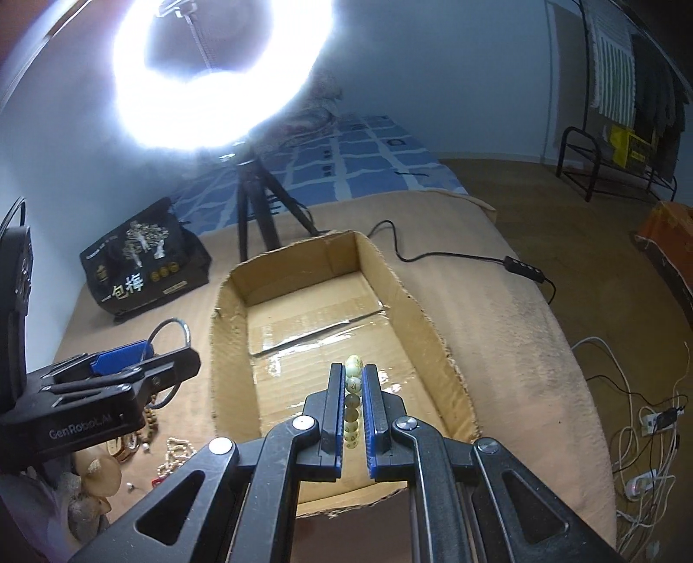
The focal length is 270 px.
Operator: Which is at a greater distance from the camera, the switch at (519,263) or the spot at (296,156)? Use a full sentence.
Robot: When the switch at (519,263) and the spot at (296,156) are compared by camera distance, the farther is the spot at (296,156).
Operator: Work out whether the spot at (231,101) or the spot at (508,463) is the more distant one. Use a full sentence.
Robot: Of the spot at (231,101) and the spot at (508,463), the one sitting further away is the spot at (231,101).
Operator: Compared with the spot at (546,152), is the spot at (218,139) closer to the camera? (Y/N)
Robot: Y
Operator: Tell me the distance from the viewpoint to the box at (225,346). Use a full sentence.
Robot: The box at (225,346) is at a depth of 0.236 m.
Operator: From the camera's point of view, which is nearer: the spot at (264,299) or the spot at (350,222)? Use a full sentence.
Robot: Of the spot at (264,299) and the spot at (350,222), the shallower in depth is the spot at (264,299).
Operator: Taking depth into account, what's the distance between the spot at (231,101) and the box at (225,346)? Use a full sentence.
Robot: The Euclidean distance from the spot at (231,101) to the box at (225,346) measures 0.250 m.
Operator: What's the as-the-crow-flies distance from the spot at (296,156) to the switch at (519,263)? Use a full sentence.
Robot: Measured point to point, the spot at (296,156) and the switch at (519,263) are 0.771 m apart.
Operator: Report the point-to-point distance between the spot at (350,222) and the spot at (218,139). Use a full sentence.
Robot: The estimated distance from the spot at (218,139) to the spot at (350,222) is 0.250 m.
